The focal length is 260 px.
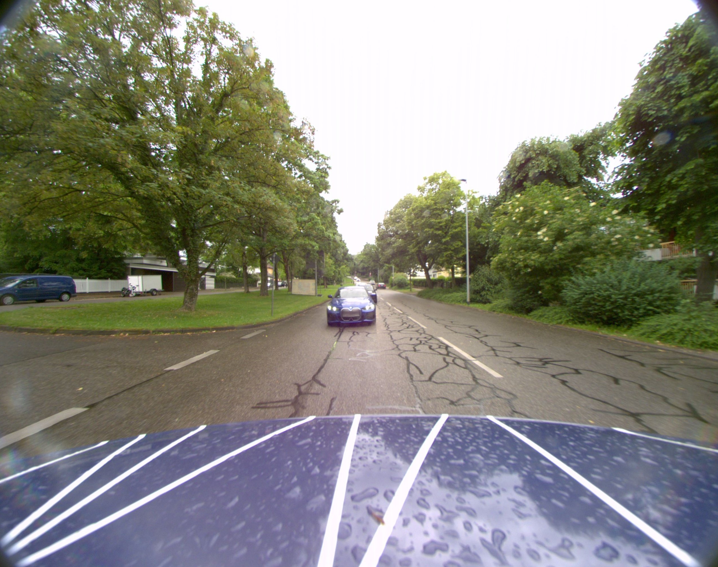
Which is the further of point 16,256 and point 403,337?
point 16,256

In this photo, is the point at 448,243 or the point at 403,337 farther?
the point at 448,243

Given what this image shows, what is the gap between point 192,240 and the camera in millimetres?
12037

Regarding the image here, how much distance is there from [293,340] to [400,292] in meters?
30.7

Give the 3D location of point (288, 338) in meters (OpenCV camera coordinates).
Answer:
(-2.18, 1.74, 8.09)

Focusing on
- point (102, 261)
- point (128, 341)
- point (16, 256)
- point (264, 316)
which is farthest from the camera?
point (102, 261)

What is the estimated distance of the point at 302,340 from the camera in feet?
25.6

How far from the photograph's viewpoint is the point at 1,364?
17.5 ft

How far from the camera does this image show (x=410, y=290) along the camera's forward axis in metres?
40.7

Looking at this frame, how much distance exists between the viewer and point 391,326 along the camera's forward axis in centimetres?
1000

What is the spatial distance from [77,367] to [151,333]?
2.75 meters

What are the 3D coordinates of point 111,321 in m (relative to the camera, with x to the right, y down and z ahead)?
(-9.40, 1.45, 9.86)

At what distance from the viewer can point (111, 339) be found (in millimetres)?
7508

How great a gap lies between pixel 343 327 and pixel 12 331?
32.6 feet

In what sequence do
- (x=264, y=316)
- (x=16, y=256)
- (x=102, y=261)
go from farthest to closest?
(x=102, y=261) → (x=16, y=256) → (x=264, y=316)

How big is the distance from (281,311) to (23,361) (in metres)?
10.0

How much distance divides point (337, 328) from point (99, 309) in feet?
38.5

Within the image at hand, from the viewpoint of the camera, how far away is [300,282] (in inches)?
1170

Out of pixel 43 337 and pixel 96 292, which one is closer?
pixel 43 337

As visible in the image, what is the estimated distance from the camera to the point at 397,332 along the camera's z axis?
8.66m

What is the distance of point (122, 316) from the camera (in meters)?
10.9

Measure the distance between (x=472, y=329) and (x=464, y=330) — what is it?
0.31 meters

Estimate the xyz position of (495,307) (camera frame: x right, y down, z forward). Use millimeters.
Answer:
(7209, 1269, 13450)
